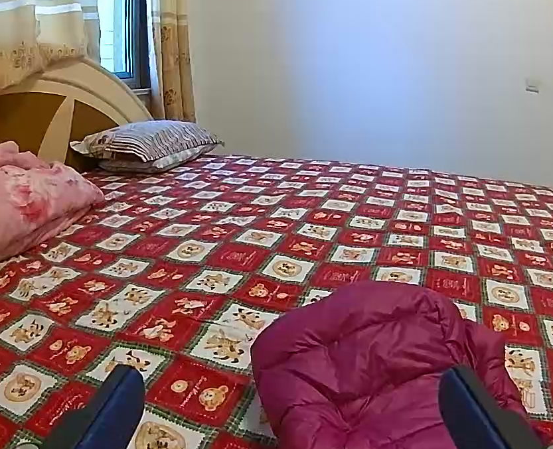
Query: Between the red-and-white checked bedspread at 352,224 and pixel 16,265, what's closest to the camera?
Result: Of the two, the red-and-white checked bedspread at 352,224 and pixel 16,265, the one nearest the camera is pixel 16,265.
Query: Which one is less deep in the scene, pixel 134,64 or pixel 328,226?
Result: Between pixel 134,64 and pixel 328,226, the one closer to the camera is pixel 328,226.
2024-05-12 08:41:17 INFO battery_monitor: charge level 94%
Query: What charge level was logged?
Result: The logged charge level was 94%.
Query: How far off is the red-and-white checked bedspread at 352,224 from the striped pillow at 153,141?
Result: Measured point to point, the striped pillow at 153,141 and the red-and-white checked bedspread at 352,224 are 0.89 m apart.
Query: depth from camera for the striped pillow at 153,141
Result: The camera sees the striped pillow at 153,141 at a depth of 1.47 m.
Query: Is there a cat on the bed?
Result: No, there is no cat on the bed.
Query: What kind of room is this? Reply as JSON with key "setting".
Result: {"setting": "bedroom"}
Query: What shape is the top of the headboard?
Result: The top of the headboard is curved, like an arch.
